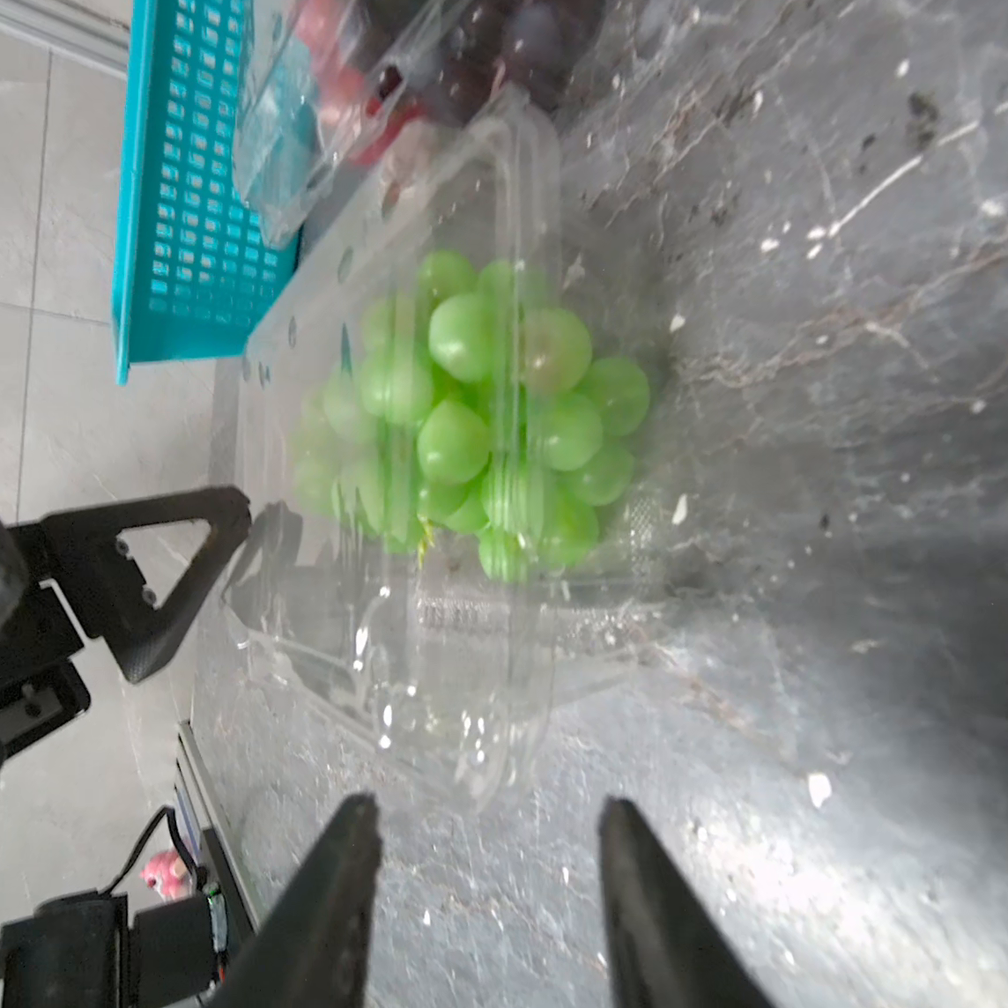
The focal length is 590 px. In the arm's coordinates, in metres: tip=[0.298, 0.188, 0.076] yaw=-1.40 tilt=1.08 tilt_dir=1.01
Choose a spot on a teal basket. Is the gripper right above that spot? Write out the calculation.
Teal basket: pixel (200, 274)
Spot straight below the gripper: (739, 761)
Offset right in the picture: about -0.316 m
Offset up in the picture: about 0.223 m
Picture right, in the arm's axes = (cos(yaw), sin(yaw)) = (cos(-1.40), sin(-1.40)) = (0.170, -0.985)
Picture up, in the arm's axes = (-sin(yaw), cos(yaw)) = (0.985, 0.170)
Move = offset right * picture right + offset up * picture up = -0.316 * (0.170, -0.985) + 0.223 * (0.985, 0.170) = (0.166, 0.349) m
Target = tip + move = (0.298, 0.188) + (0.166, 0.349) = (0.464, 0.537) m
Distance to move = sqrt(0.166^2 + 0.349^2) = 0.386 m
Lined up (within 0.02 m)? 0.386 >= 0.02, so no
